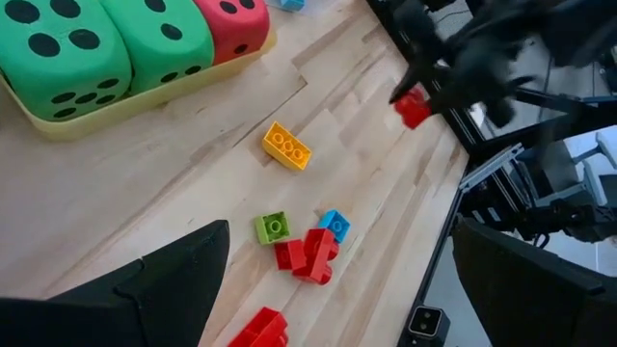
Operator: Which is closest to the camera between the red block at (413, 109) and the surface at (164, 79)?
A. the red block at (413, 109)
B. the surface at (164, 79)
Robot: B.
Operator: How far off is the surface at (246, 104) from whoever took this picture?
A. 23.3 cm
B. 39.7 cm
Robot: B.
Operator: Looking at this photo, what's the depth of the surface at (516, 172)?
A. 77.9 cm
B. 21.5 cm
C. 41.0 cm
D. 148.2 cm
Robot: A.
Operator: I'd like to know which is nearer the camera: the surface at (597, 154) or the surface at (402, 108).
A. the surface at (597, 154)
B. the surface at (402, 108)
Robot: B.
